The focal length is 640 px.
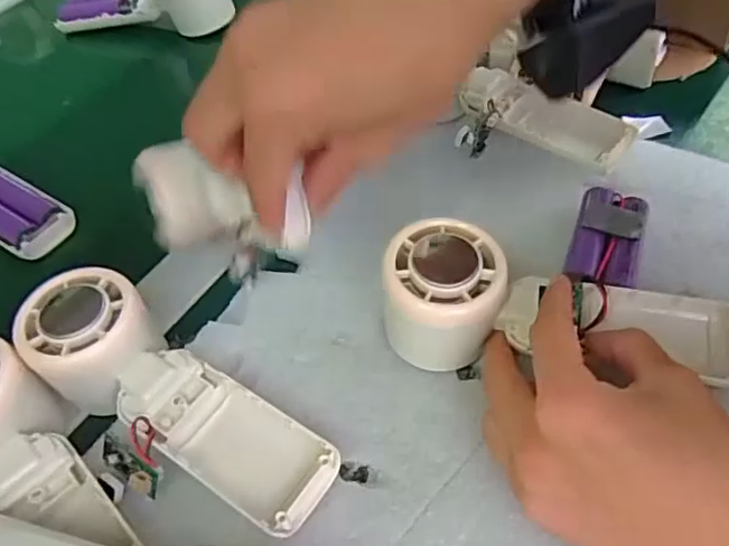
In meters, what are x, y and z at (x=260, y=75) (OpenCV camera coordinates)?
(-0.034, -0.064, 0.211)

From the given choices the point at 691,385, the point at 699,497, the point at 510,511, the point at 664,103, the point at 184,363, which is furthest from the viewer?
the point at 664,103

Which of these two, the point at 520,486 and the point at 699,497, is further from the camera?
the point at 520,486

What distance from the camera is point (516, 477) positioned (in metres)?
0.239

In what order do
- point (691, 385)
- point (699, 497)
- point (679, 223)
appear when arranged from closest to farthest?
point (699, 497)
point (691, 385)
point (679, 223)

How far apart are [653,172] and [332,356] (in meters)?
0.220

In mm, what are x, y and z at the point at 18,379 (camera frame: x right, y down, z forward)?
(-156, 48, 297)

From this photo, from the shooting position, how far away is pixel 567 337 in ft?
0.807

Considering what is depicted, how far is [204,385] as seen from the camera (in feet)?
1.017

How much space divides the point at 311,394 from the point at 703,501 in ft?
0.571

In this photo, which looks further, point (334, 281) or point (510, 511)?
point (334, 281)

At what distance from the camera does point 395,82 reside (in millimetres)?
218

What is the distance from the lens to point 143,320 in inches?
12.50

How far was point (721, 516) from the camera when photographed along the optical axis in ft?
0.662

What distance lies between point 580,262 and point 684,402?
0.377 ft

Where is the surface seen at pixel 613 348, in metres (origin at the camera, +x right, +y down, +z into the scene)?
(0.105, 0.032, 0.263)

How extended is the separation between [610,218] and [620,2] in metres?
0.109

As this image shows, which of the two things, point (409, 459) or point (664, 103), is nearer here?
point (409, 459)

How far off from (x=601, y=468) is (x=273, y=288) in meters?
0.201

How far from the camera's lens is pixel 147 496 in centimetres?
28.4

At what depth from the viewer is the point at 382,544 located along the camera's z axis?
26.1cm

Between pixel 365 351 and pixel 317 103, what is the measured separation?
0.148 metres

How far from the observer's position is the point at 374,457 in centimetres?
28.8
